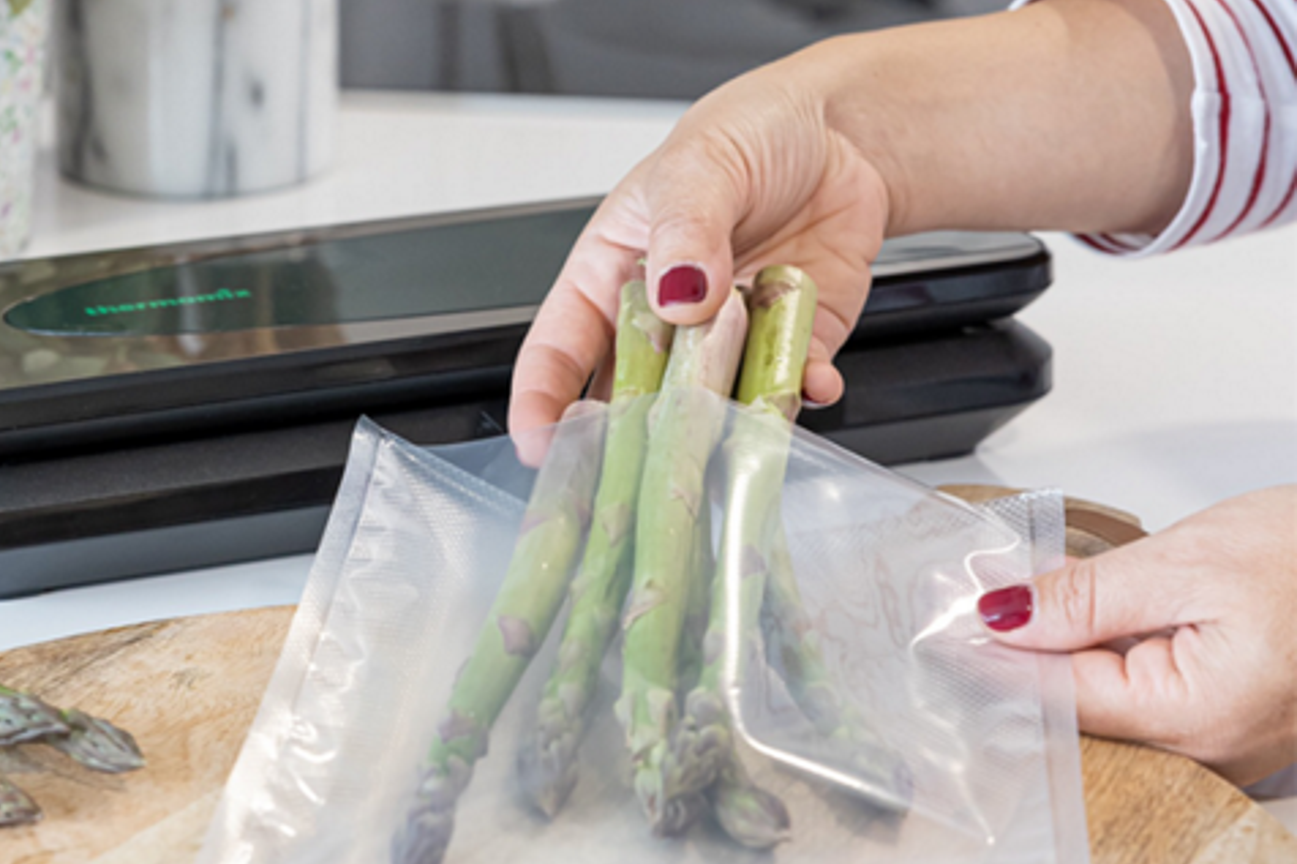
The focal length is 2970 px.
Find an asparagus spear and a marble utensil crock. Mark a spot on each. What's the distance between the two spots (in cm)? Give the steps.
Asparagus spear: pixel (747, 524), depth ≈ 76.2 cm
Marble utensil crock: pixel (213, 14), depth ≈ 113.4 cm
Offset in the image plane ≈ 23.8 cm
Depth offset = 113.4 − 76.2 = 37.2 cm
Total distance = √(offset in the image plane² + depth offset²) = √(23.8² + 37.2²) = 44.2 cm
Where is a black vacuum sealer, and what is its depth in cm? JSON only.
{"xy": [284, 377], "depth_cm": 87.0}
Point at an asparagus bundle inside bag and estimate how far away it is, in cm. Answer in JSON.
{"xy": [600, 557], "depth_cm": 75.8}
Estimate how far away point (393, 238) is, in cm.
97.4
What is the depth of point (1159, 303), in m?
1.095
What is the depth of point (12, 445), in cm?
84.1
